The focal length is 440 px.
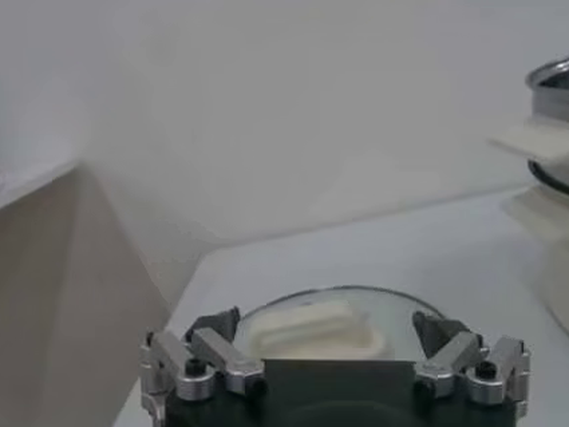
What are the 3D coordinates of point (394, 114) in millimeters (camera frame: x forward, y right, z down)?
(660, 167, -150)

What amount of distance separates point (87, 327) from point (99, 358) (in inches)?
2.86

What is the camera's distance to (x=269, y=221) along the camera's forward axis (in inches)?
29.29

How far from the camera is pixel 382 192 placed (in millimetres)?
704

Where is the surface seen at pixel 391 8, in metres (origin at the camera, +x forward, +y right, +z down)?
(0.611, 0.152, -0.289)

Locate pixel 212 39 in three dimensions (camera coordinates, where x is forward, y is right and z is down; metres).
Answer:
(0.655, -0.106, -0.257)

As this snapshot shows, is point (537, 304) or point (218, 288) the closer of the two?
point (537, 304)

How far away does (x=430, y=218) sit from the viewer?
0.65 m

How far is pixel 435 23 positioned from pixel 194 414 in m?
0.63

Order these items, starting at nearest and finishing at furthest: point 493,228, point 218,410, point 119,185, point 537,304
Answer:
point 218,410 < point 537,304 < point 493,228 < point 119,185

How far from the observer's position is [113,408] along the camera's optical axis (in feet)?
3.08

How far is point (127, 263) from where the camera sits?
807mm

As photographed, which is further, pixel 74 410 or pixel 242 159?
pixel 74 410

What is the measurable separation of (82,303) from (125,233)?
0.18 m

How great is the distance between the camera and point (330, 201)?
2.361ft

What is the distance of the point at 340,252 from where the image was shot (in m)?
0.63

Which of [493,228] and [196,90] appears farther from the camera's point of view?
[196,90]

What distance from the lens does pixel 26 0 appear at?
2.192 ft

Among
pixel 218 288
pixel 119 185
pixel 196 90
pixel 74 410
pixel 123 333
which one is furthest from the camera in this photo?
pixel 74 410

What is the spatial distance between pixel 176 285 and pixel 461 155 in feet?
1.77

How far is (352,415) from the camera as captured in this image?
131 millimetres

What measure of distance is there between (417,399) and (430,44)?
59.3 centimetres

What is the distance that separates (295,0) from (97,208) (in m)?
0.47
